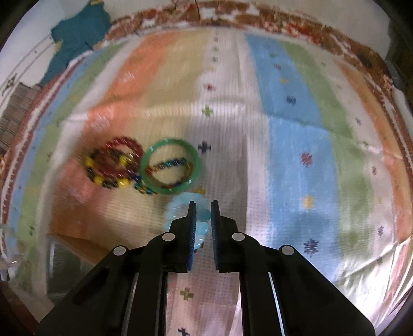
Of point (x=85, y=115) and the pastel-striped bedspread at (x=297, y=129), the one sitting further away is point (x=85, y=115).
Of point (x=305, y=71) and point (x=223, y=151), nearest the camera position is point (x=223, y=151).
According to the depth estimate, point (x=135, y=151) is 201 millimeters from the camera.
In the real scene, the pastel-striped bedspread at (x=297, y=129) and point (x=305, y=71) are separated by 219 millimeters, point to point.
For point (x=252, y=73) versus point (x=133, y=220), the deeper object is point (x=252, y=73).
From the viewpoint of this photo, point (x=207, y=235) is 155 millimeters away.
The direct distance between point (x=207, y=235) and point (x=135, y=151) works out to 143 millimeters.
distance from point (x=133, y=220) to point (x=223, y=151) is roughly 137 millimeters
